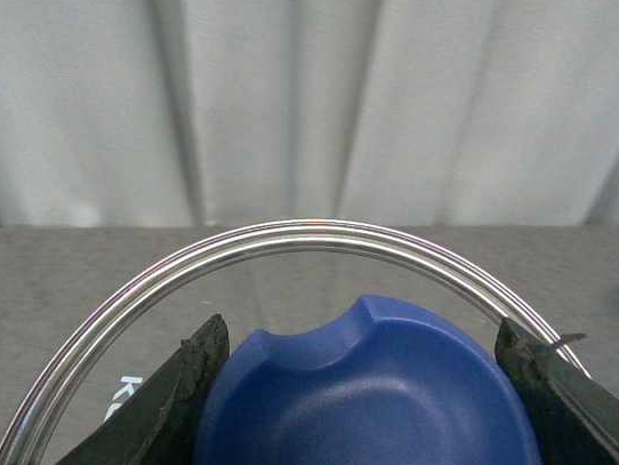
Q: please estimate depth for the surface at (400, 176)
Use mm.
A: roughly 401 millimetres
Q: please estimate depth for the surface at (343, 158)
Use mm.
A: roughly 398 millimetres
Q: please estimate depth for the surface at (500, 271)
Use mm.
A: roughly 410 millimetres
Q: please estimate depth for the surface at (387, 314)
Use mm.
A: roughly 87 millimetres
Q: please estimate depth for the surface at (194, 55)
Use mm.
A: roughly 307 millimetres
